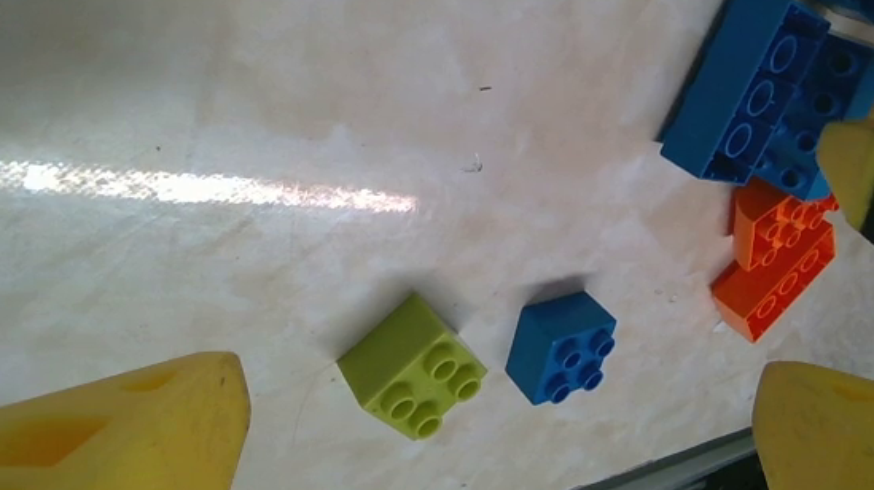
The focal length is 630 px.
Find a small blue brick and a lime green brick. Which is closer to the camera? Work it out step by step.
Small blue brick: at (562, 344), depth ~ 22.0 cm
Lime green brick: at (409, 369), depth ~ 17.8 cm
Depths: 17.8 < 22.0
Closer to the camera: lime green brick
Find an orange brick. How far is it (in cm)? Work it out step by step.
Pixel: (753, 298)
Opposite edges: (725, 320), (824, 221)
Span in the image = sqrt((824 - 725)**2 + (320 - 221)**2) = 140 px
Actual span ~ 6.7 cm
Distance = focal length * actual span / span in the image = 630 * 6.7 / 140 = 30.1 cm
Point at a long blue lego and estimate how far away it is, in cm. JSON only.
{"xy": [760, 51], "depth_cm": 19.8}
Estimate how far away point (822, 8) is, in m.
0.247
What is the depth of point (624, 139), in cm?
21.6
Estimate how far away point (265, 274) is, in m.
0.159
